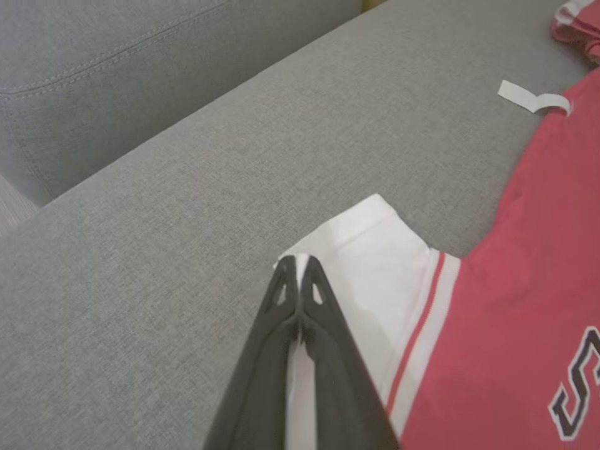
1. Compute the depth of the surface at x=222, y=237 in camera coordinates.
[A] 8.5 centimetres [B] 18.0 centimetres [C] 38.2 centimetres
B
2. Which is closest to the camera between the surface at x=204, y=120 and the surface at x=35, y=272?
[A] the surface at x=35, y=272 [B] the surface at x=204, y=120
A
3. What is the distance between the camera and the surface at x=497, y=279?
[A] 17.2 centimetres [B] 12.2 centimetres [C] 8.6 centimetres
A
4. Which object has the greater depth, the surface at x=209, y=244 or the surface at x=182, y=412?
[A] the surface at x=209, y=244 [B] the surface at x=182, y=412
A
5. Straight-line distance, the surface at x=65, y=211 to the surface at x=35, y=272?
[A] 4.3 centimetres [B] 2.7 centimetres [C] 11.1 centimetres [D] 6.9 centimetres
A
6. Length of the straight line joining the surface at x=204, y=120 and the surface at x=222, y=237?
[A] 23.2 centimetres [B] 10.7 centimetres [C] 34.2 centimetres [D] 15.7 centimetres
B
